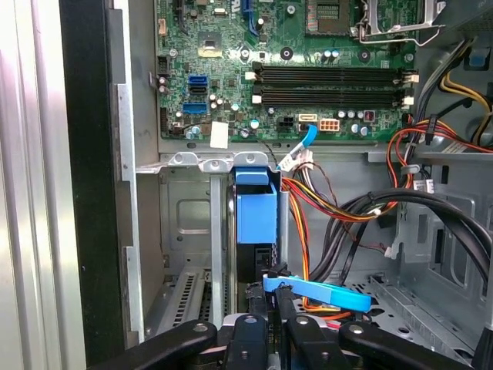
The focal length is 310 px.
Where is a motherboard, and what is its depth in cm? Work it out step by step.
Position in the image: (271, 68)
Edges: (157, 70), (414, 70)
Apparent size = 414 - 157 = 257 px
Actual size ~ 23.8 cm
Depth = focal length * actual size / apparent size = 310 * 23.8 / 257 = 28.7 cm
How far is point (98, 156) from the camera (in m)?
0.136
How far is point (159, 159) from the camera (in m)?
0.298
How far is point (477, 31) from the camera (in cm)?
26.4
